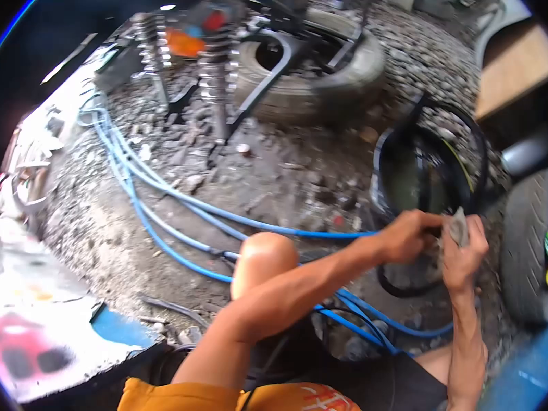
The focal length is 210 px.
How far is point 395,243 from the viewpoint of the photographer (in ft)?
0.82

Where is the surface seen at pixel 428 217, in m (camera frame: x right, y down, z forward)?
(0.235, 0.016, 0.257)

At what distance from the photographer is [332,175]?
621mm

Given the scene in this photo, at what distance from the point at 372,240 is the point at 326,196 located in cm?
34.9

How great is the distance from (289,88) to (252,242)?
414 millimetres

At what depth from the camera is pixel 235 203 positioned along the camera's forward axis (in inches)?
24.98

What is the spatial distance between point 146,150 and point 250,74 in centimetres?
55.1

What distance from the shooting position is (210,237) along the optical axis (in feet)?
2.00

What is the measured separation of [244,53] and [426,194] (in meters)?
0.73

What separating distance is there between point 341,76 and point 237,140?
40.5 cm

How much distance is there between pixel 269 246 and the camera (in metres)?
0.32

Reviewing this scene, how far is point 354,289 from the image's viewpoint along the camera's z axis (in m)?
0.55

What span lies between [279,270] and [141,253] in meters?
0.61

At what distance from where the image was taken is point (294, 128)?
0.66 metres

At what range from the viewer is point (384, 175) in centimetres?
42.0

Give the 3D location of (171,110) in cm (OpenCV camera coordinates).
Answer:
(-27.7, -25.8, 47.8)

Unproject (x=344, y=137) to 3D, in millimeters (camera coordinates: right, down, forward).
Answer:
(230, -226, 643)

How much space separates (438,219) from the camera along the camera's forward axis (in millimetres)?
254
